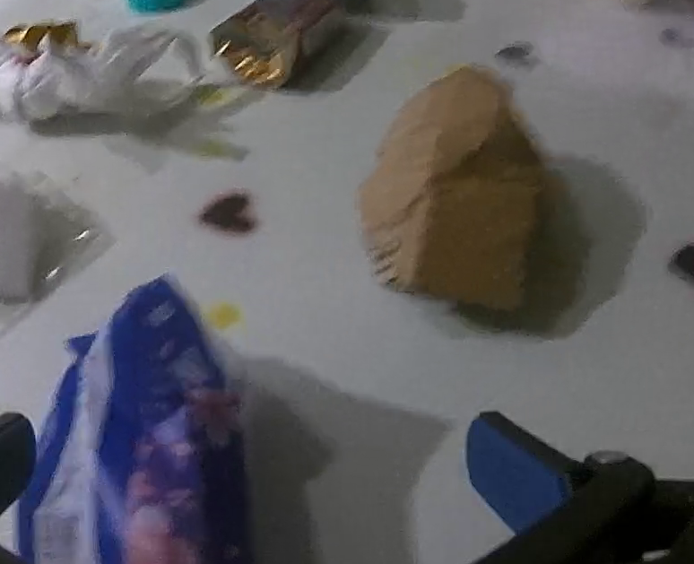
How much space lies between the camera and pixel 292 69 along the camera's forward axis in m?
0.39

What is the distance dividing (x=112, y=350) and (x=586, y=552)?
160 mm

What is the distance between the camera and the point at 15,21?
1.501ft

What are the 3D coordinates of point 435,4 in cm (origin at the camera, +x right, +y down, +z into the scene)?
(7.0, -20.4, 46.4)

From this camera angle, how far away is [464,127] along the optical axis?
0.916ft

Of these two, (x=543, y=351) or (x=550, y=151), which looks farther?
(x=550, y=151)

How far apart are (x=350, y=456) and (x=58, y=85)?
0.844 ft

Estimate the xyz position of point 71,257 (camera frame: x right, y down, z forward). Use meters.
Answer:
(-0.133, -0.011, 0.305)

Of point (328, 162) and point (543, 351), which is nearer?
point (543, 351)

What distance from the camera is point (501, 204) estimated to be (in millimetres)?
272

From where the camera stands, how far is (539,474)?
10.4cm

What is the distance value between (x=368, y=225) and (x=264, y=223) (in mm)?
57

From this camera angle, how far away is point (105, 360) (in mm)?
196

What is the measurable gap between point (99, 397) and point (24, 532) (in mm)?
54

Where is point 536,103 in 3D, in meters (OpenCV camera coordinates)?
(0.118, -0.107, 0.390)

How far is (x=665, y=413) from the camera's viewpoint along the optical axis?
0.26 metres

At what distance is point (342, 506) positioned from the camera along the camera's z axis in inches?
9.30

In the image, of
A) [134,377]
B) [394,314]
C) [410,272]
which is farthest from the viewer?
[394,314]

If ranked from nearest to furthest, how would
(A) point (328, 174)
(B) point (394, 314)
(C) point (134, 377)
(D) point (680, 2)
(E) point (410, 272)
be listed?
(C) point (134, 377) → (E) point (410, 272) → (B) point (394, 314) → (A) point (328, 174) → (D) point (680, 2)

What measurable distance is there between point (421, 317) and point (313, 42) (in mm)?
205

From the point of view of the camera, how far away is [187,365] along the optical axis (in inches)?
8.00

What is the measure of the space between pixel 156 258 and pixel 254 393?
3.45 inches
